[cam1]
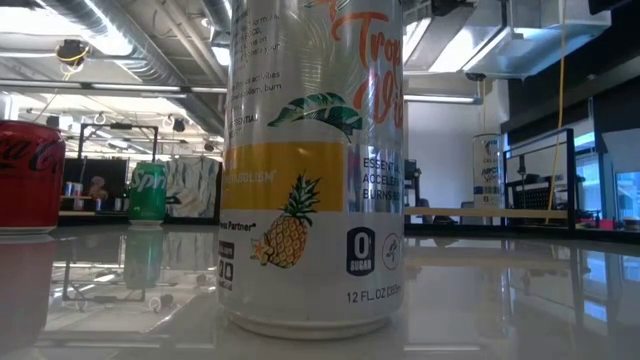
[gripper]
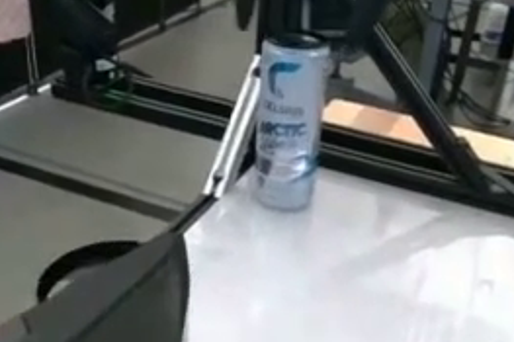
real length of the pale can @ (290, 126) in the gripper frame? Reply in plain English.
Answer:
15.6 centimetres, roughly.
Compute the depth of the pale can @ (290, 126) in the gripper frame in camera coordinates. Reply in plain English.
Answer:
Looks like 54.6 centimetres.
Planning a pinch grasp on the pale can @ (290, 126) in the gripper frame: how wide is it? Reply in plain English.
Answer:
Maybe 5.8 centimetres.
